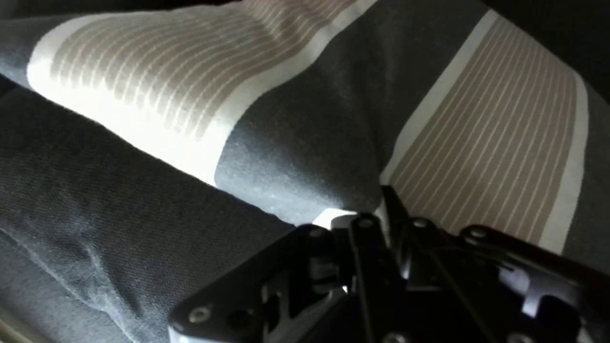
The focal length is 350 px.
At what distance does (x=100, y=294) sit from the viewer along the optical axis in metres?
0.37

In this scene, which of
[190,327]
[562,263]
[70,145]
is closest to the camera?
[190,327]

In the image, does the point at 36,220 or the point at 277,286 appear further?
the point at 36,220

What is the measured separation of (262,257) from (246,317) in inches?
0.92

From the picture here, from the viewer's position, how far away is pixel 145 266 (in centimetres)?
36.0

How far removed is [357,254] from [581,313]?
6.1cm

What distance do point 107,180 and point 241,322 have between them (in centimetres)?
32.2

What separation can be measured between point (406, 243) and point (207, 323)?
0.240 feet

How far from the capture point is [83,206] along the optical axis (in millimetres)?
346

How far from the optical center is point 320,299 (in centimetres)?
12.3

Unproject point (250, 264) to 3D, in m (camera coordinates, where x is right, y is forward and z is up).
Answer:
(-0.017, 0.104, -0.027)

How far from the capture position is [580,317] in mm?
94

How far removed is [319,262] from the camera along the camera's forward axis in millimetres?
117

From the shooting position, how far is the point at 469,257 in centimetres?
10.1

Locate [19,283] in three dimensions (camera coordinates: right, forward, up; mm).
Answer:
(-336, 408, -129)

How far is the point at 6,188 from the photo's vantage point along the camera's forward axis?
33.5cm

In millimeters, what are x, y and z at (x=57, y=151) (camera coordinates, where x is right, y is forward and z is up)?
(-242, 338, 22)

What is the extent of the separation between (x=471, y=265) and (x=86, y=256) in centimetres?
38.4

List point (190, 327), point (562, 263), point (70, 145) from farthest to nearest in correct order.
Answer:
point (70, 145) → point (562, 263) → point (190, 327)

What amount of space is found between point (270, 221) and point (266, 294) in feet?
1.02

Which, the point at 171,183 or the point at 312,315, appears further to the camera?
the point at 171,183

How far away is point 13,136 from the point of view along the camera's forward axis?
331mm

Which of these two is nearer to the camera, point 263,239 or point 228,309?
point 228,309
